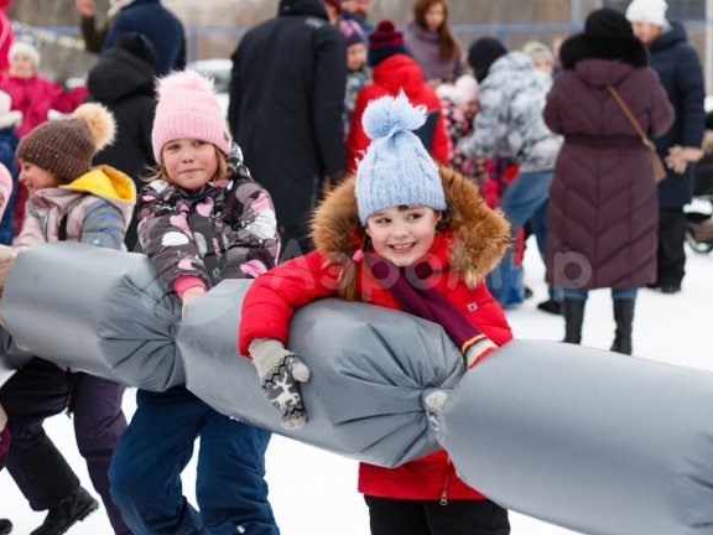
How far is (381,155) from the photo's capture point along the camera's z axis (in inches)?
169

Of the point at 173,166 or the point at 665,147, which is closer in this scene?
the point at 173,166

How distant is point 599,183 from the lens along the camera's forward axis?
9.51m

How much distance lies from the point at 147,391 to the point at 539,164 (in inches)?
251

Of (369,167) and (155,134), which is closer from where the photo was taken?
(369,167)

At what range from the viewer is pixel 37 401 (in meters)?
5.94

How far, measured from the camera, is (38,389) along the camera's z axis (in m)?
5.92

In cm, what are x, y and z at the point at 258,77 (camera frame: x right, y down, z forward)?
(-47, -90, 1037)

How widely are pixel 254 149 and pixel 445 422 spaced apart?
22.0 ft

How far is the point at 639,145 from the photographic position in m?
9.57

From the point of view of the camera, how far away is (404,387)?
393 centimetres

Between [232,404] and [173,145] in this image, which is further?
[173,145]

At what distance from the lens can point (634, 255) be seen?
31.4 feet

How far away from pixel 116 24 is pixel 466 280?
659cm

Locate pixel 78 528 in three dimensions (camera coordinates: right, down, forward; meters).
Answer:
(-0.82, 0.77, 6.49)

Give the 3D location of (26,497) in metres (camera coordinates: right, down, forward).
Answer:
(-0.94, 0.65, 6.23)

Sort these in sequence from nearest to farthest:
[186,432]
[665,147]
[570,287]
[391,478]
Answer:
[391,478] < [186,432] < [570,287] < [665,147]

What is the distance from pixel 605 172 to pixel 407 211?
5.31 meters

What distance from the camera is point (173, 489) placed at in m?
5.05

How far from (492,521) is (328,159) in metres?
6.12

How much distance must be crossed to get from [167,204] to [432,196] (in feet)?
3.89

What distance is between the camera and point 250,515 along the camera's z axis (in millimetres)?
4917

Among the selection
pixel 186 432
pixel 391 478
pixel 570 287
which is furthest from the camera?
pixel 570 287
